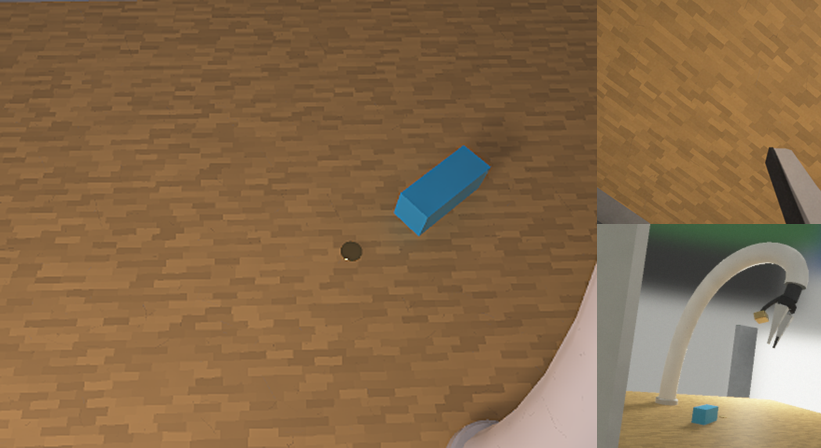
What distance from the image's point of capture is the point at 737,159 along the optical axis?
382 millimetres

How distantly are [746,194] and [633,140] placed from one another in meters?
0.21

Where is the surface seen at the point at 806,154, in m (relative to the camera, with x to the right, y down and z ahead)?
(0.151, 0.067, 0.376)

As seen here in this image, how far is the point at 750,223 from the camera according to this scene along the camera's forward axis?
0.42 metres

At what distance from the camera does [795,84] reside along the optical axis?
0.34 metres

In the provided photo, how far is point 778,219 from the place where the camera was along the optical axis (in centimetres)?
41.6

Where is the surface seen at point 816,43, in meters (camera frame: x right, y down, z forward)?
(0.144, -0.092, 0.325)

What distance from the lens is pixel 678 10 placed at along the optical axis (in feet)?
1.04

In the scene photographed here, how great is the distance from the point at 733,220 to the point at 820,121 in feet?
0.74

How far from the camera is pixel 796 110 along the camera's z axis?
354mm

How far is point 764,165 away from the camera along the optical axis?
384 mm

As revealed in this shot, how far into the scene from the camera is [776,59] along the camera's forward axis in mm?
333

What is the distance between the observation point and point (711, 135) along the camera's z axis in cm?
37.1

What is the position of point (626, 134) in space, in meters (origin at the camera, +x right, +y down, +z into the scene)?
(-0.135, 0.037, 0.375)

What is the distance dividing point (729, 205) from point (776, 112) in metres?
0.18
